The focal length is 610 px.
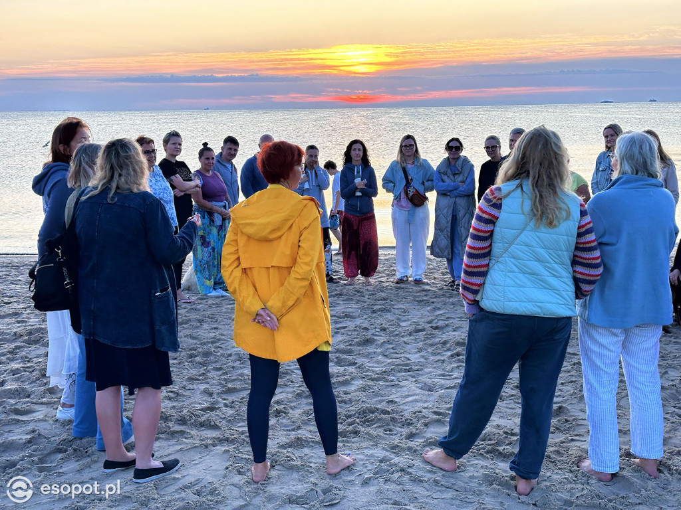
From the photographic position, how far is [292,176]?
314 cm

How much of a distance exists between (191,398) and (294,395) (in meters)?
0.77

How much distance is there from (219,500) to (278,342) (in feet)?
2.96

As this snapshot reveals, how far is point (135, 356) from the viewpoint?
327 centimetres

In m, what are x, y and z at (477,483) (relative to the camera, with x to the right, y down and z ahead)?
(0.75, 1.25, 3.35)

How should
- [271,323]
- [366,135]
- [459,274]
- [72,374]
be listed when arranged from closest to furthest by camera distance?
1. [271,323]
2. [72,374]
3. [459,274]
4. [366,135]

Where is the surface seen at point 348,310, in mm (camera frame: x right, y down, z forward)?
(94, 630, 6945)

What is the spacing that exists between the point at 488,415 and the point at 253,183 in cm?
515

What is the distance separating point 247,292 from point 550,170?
1.61m

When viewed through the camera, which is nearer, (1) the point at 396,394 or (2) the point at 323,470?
(2) the point at 323,470

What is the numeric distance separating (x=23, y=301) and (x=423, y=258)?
16.5 ft

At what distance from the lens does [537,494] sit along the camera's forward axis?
3.24 m

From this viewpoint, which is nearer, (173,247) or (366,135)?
(173,247)

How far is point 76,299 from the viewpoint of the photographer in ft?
10.9

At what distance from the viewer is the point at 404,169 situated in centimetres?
818

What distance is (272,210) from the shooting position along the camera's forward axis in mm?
3041

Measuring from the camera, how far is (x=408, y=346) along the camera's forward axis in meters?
5.73

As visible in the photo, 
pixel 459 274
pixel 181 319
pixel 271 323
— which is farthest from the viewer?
pixel 459 274

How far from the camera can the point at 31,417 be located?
4285 mm

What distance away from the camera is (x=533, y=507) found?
3.13 m

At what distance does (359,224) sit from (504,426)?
4515 millimetres

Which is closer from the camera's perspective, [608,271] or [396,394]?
[608,271]

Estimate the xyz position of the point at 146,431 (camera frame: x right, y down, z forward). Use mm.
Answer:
(-1068, 973, 3371)
